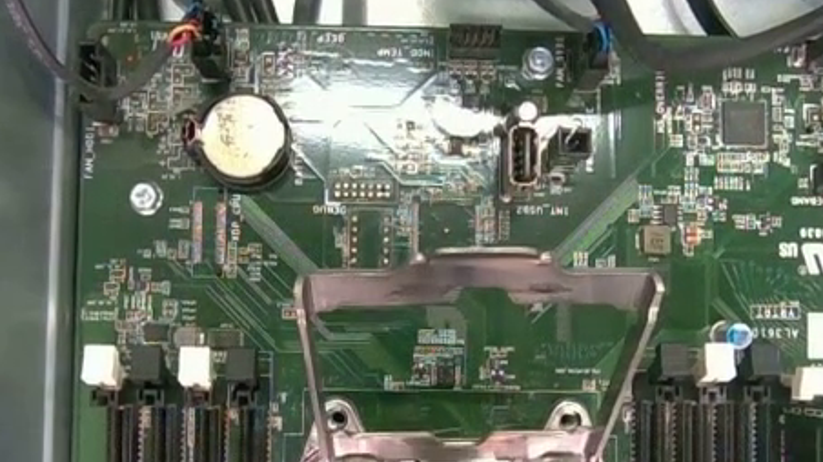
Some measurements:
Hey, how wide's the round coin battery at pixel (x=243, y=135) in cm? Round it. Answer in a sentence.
The round coin battery at pixel (x=243, y=135) is roughly 2 centimetres across.
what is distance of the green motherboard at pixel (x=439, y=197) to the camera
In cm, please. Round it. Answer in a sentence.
The distance from the camera to the green motherboard at pixel (x=439, y=197) comes out to 18 centimetres.
